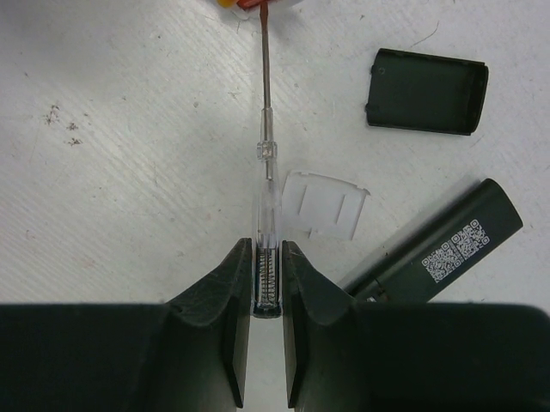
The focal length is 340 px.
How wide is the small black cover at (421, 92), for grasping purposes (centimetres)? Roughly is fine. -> 4 centimetres
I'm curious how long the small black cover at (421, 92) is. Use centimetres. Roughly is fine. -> 6 centimetres
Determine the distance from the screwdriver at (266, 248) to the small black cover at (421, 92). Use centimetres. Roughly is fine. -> 13 centimetres
